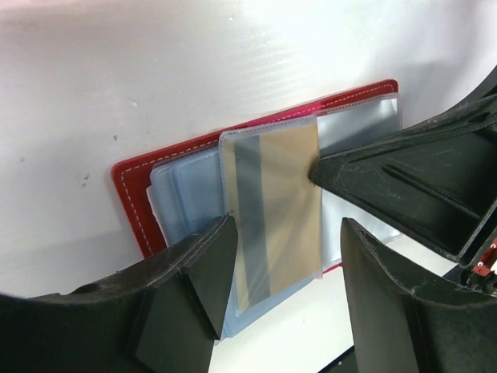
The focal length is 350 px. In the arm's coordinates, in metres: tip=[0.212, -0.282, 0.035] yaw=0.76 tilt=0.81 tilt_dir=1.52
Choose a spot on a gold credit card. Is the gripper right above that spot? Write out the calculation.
Gold credit card: pixel (281, 204)
Where the gripper would land: (258, 205)
Error right in the picture ≈ 0.013 m
Error up in the picture ≈ -0.004 m
Picture right, in the arm's axes = (cos(yaw), sin(yaw)) = (cos(0.76), sin(0.76)) = (0.725, 0.689)
Picture up, in the arm's axes = (-sin(yaw), cos(yaw)) = (-0.689, 0.725)
Move = error right × picture right + error up × picture up = 0.013 × (0.725, 0.689) + (-0.004) × (-0.689, 0.725) = (0.012, 0.006) m
Goal = tip + move = (0.212, -0.282) + (0.012, 0.006) = (0.224, -0.276) m
Length of the move = √(0.012² + 0.006²) = 0.013 m
Lined up (within 0.02 m)? 0.013 < 0.02, so yes
